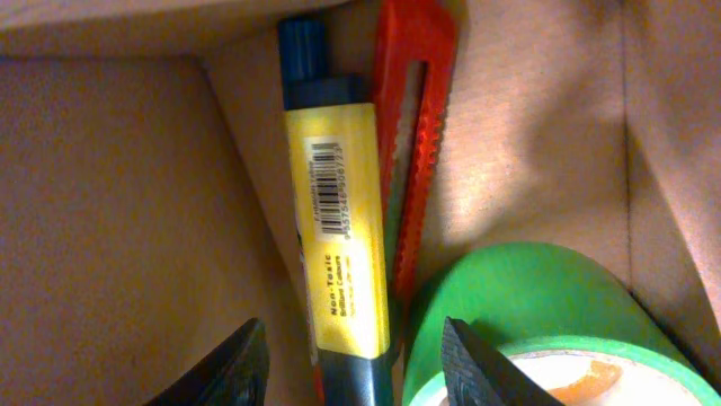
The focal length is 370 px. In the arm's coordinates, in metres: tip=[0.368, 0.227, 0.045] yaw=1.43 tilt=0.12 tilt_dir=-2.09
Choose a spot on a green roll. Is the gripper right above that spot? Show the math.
Green roll: pixel (539, 299)
Where the gripper would land: (361, 304)
Gap right in the picture ≈ 0.051 m
Gap up in the picture ≈ 0.003 m
Picture right, in the arm's axes = (cos(yaw), sin(yaw)) = (cos(1.43), sin(1.43)) = (0.140, 0.990)
Picture up, in the arm's axes = (-sin(yaw), cos(yaw)) = (-0.990, 0.140)
Move = gap right * picture right + gap up * picture up = 0.051 * (0.140, 0.990) + 0.003 * (-0.990, 0.140) = (0.004, 0.051) m
Goal = tip + move = (0.368, 0.227) + (0.004, 0.051) = (0.372, 0.278) m
Length of the move = sqrt(0.004^2 + 0.051^2) = 0.051 m
Lined up (within 0.02 m)? 0.051 >= 0.02, so no
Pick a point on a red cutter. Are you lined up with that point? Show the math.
Red cutter: pixel (417, 38)
Where the gripper would land: (361, 304)
Gap right in the picture ≈ 0.013 m
Gap up in the picture ≈ 0.073 m
Picture right, in the arm's axes = (cos(yaw), sin(yaw)) = (cos(1.43), sin(1.43)) = (0.140, 0.990)
Picture up, in the arm's axes = (-sin(yaw), cos(yaw)) = (-0.990, 0.140)
Move = gap right * picture right + gap up * picture up = 0.013 * (0.140, 0.990) + 0.073 * (-0.990, 0.140) = (-0.070, 0.023) m
Goal = tip + move = (0.368, 0.227) + (-0.070, 0.023) = (0.298, 0.250) m
Length of the move = sqrt((-0.070)^2 + 0.023^2) = 0.074 m
Lined up (within 0.02 m)? 0.074 >= 0.02, so no
